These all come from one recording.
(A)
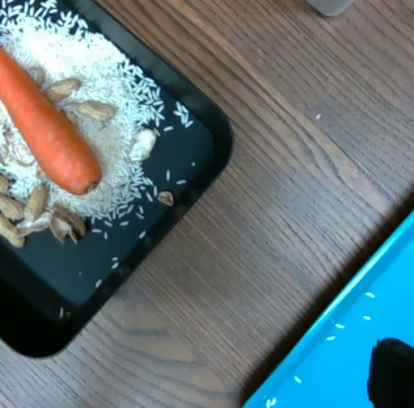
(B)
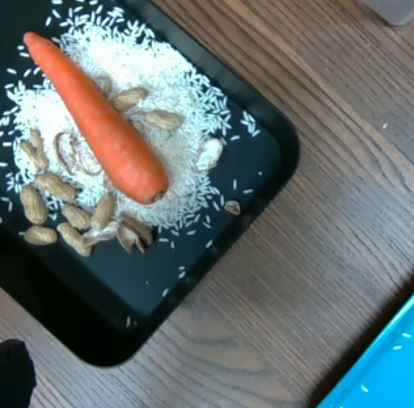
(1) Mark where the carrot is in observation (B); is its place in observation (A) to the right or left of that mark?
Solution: left
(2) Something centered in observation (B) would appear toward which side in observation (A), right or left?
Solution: left
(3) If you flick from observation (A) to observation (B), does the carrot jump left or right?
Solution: right
